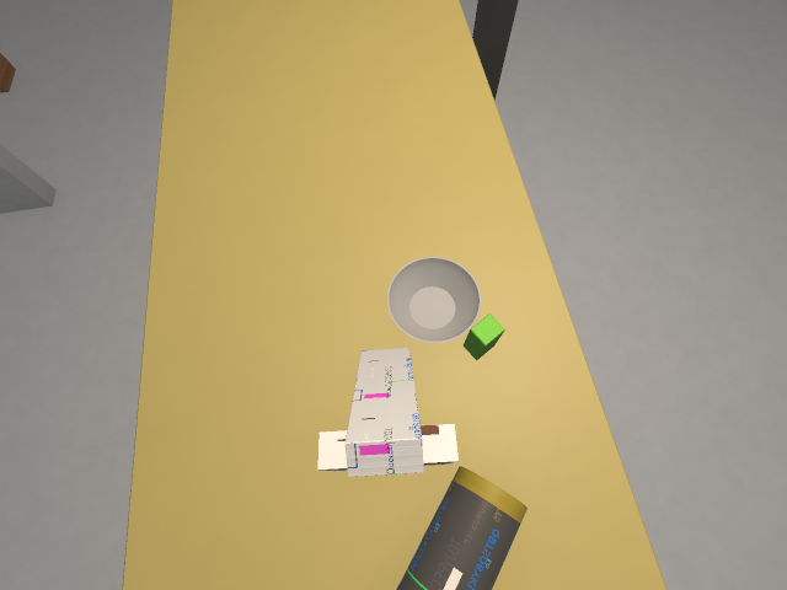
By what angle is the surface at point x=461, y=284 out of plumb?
About 40 deg
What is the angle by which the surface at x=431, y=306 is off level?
About 0 deg
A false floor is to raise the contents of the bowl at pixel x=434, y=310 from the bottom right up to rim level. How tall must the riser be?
About 0.029 metres
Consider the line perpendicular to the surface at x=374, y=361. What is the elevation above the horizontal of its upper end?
About 37 deg
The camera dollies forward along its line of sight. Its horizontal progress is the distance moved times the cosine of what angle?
About 66 deg
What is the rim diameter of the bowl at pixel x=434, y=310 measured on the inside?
About 0.102 metres
